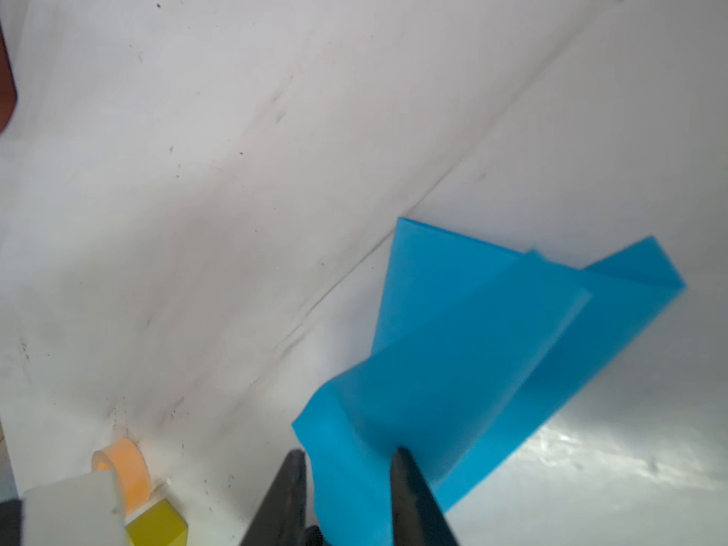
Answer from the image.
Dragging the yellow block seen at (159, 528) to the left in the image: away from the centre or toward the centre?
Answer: away from the centre
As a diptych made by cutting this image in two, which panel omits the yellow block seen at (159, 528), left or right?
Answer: right
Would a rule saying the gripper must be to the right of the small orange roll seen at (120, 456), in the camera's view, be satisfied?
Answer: yes
